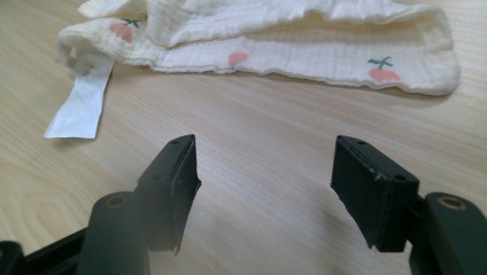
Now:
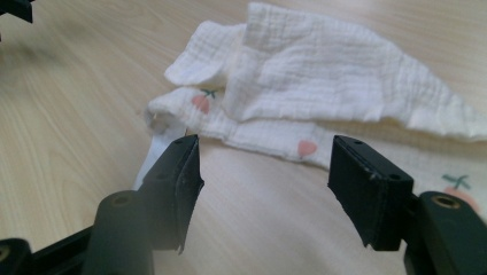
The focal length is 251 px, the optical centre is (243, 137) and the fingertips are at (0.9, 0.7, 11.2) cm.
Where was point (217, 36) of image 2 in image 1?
out of view
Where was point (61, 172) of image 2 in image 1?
out of view
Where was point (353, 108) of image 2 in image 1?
[278, 11]
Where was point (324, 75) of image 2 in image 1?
out of view
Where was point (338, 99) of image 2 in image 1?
[265, 10]
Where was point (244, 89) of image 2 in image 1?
[167, 13]
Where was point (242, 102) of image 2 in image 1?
[168, 27]
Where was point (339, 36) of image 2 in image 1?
out of view
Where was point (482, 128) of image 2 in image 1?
[397, 9]
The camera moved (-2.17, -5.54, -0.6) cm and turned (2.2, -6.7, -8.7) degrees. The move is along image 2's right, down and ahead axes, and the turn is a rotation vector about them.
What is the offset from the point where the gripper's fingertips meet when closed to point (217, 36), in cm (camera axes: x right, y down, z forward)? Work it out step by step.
Match in image 1: out of view, so can't triangulate
Depth by eye ≈ 23.4 cm
Right of the camera = (x - centre x) × depth / focal length = (217 - 243) × 23.4 / 251 = -2.4 cm
Down from the camera = (y - centre y) × depth / focal length = (36 - 137) × 23.4 / 251 = -9.4 cm
From the fingertips = (right, down, depth) - fingertips = (-2.4, -9.4, 23.4) - (0.9, 0.7, 11.2) = (-3.3, -10.1, 12.2) cm
Between the fingers? no
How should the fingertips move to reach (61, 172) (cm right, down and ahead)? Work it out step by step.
Match in image 1: out of view, so can't triangulate
Depth by eye ≈ 20.6 cm
Right of the camera ≈ -15.1 cm
Down from the camera ≈ 2.9 cm
From the fingertips = (right, down, depth) - fingertips = (-15.1, 2.9, 20.6) - (0.9, 0.7, 11.2) = (-16.0, 2.2, 9.4) cm
Between the fingers? no
